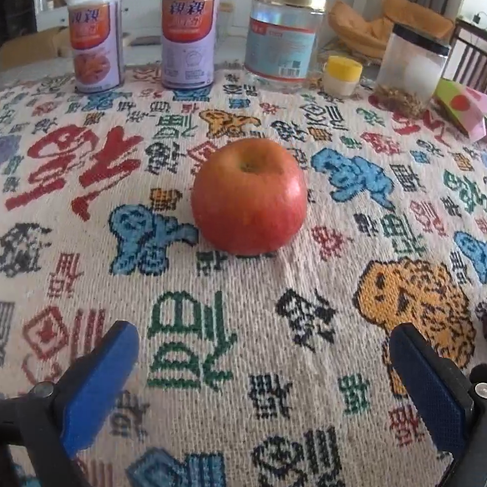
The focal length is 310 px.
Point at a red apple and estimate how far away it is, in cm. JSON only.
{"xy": [248, 193], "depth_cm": 14.7}
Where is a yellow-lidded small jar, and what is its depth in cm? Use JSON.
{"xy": [342, 72], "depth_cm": 33.0}
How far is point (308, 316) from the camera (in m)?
0.163
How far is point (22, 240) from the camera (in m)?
0.162
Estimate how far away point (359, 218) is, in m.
0.216
